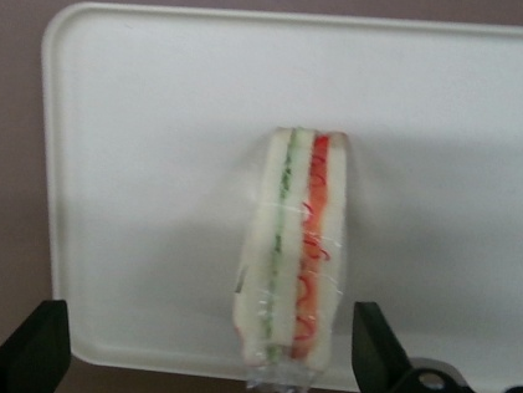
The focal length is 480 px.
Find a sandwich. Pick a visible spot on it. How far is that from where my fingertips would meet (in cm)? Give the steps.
Where the fingertips would meet: at (214, 307), depth ≈ 16.3 cm
Sandwich: at (296, 251), depth ≈ 27.0 cm
Forward = object depth - fingertip depth = 27.0 - 16.3 = 10.7 cm
Right of the fingertips ≈ 3.8 cm
Down from the fingertips ≈ 0.3 cm
Total distance = √(forward² + right² + down²) = √(10.7² + 3.8² + 0.3²) = 11.4 cm
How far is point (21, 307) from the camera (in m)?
0.37
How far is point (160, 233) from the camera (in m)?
0.35
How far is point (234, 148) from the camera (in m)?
0.33
